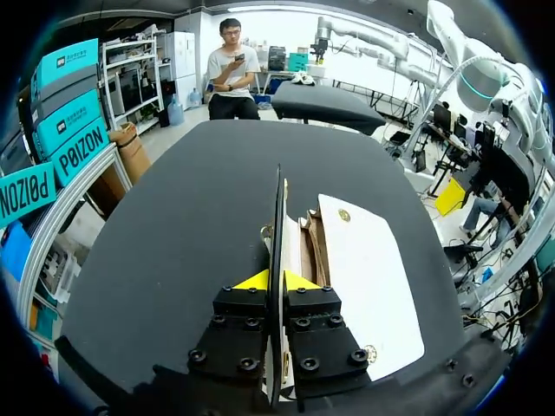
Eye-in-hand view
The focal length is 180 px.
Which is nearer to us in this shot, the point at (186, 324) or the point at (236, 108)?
The point at (186, 324)

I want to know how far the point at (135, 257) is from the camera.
21.6 cm

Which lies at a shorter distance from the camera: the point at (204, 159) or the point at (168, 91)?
The point at (204, 159)

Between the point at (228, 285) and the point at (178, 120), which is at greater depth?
The point at (178, 120)

